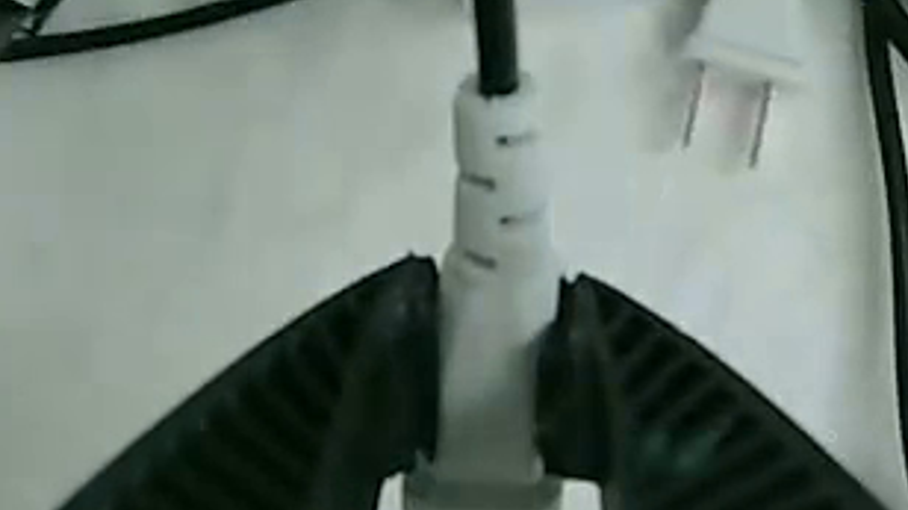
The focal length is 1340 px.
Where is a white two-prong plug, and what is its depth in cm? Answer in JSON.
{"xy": [750, 36], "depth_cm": 23.9}
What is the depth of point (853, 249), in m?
0.242
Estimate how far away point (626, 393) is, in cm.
11.3
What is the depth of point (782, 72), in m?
0.237
